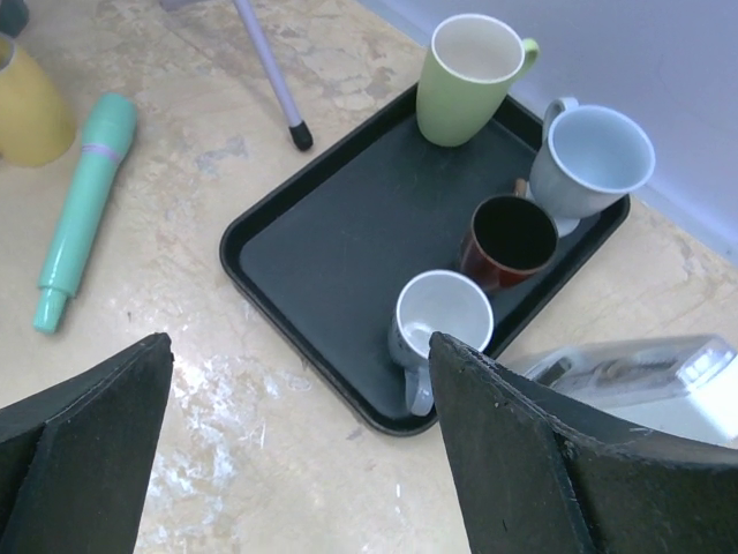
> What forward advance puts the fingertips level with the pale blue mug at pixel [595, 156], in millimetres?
295 millimeters.
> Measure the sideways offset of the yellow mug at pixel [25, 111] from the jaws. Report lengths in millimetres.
245 millimeters left.
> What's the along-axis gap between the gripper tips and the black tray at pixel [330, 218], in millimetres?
292 millimeters.
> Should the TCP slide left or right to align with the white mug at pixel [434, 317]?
Right.
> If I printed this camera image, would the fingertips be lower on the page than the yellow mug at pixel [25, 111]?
Yes.
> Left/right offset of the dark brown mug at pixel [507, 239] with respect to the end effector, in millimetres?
174 millimeters right.
